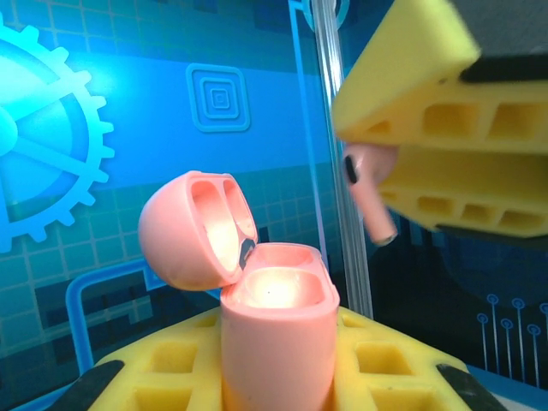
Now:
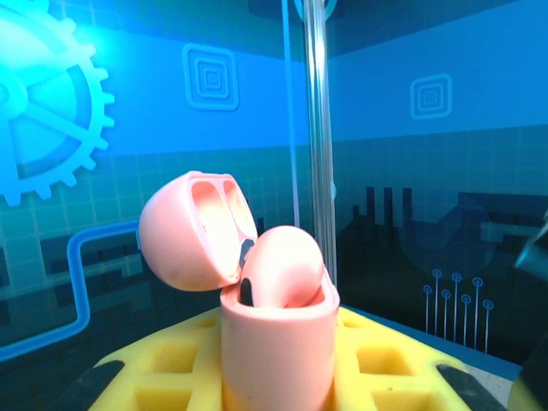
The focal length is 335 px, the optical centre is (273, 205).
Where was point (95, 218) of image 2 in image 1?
[97, 260]
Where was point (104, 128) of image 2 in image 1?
[103, 159]
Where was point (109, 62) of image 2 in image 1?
[107, 90]
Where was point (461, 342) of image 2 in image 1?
[533, 383]
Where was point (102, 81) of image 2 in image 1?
[99, 109]
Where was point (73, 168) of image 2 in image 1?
[70, 205]
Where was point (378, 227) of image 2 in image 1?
[415, 248]
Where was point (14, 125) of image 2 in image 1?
[2, 163]
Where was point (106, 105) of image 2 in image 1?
[105, 135]
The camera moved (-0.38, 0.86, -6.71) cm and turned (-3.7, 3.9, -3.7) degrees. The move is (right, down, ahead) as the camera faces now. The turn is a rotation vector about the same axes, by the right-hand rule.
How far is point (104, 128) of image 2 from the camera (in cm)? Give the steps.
Same point in image 1: (103, 159)
Lens distortion: small
Corrected for the turn = (103, 159) rotated by (3.7, -3.9, 3.7) degrees = (75, 122)
Shift in x = 75 − 104 = -29 px
Pixels from centre = 75 − 273 = -198 px
Depth = (focal length × move right − pixels from centre × move ahead) ÷ shift = (335 × (-0.38) − (-198) × (-6.71)) ÷ (-29) = (-127.3 − 1328.58) ÷ (-29) = -1455.88 ÷ (-29) = 50.2 cm
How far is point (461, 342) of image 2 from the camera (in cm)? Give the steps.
Same point in image 1: (533, 383)
Lens distortion: small
Corrected for the turn = (533, 383) rotated by (3.7, -3.9, 3.7) degrees = (481, 363)
Shift in y = 363 − 342 = 21 px
Pixels from centre = 363 − 205 = 158 px
Depth = (focal length × move down − pixels from centre × move ahead) ÷ shift = (335 × 0.86 − 158 × (-6.71)) ÷ 21 = (288.1 − (-1060.18)) ÷ 21 = 1348.28 ÷ 21 = 64.2 cm
